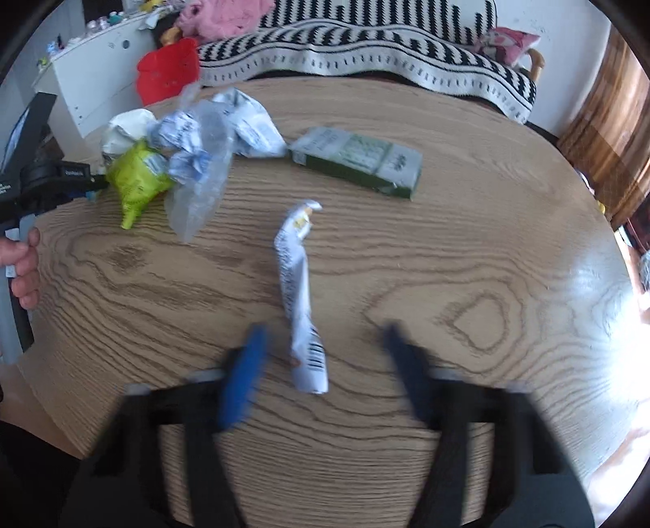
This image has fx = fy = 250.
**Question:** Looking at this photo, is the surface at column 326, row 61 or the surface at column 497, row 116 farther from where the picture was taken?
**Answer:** Farther: the surface at column 326, row 61

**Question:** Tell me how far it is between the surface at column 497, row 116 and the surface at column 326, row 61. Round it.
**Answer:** ~26 inches

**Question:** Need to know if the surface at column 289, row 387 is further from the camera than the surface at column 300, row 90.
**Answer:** no

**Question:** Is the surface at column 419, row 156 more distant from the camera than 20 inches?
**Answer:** no

